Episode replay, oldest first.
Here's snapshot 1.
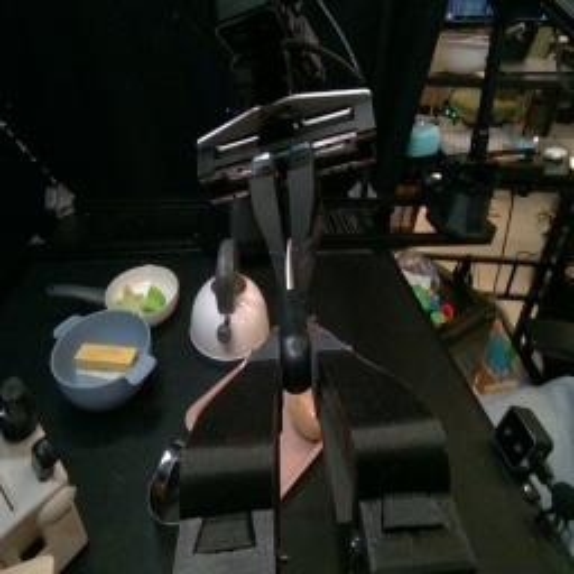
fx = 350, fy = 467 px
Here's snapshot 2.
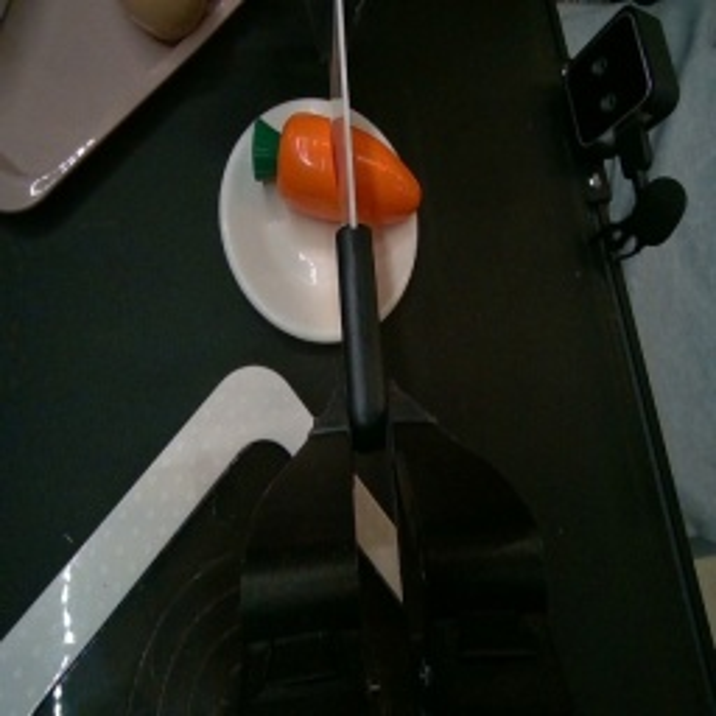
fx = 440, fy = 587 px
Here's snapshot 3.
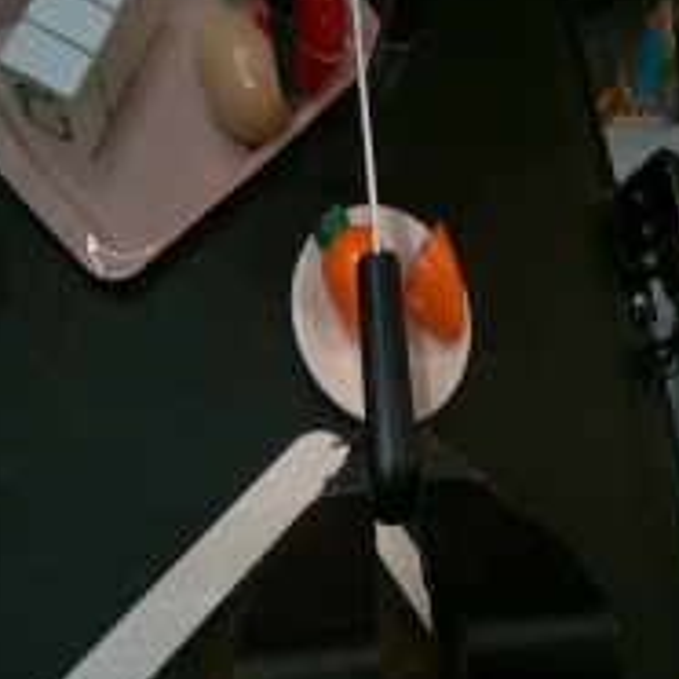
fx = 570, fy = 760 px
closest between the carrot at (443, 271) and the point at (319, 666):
The point at (319, 666)
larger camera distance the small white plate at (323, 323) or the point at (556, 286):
The point at (556, 286)
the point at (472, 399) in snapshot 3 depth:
307 millimeters
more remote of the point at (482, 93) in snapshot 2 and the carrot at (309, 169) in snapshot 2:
The point at (482, 93) in snapshot 2
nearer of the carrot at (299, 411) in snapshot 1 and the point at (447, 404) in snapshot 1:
The carrot at (299, 411) in snapshot 1
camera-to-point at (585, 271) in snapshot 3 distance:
352 millimeters
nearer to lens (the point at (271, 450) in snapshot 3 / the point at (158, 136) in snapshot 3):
The point at (271, 450) in snapshot 3
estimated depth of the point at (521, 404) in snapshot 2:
233 millimeters
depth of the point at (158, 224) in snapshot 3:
302 millimeters
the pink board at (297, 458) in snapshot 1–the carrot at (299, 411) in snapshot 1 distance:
40 millimeters
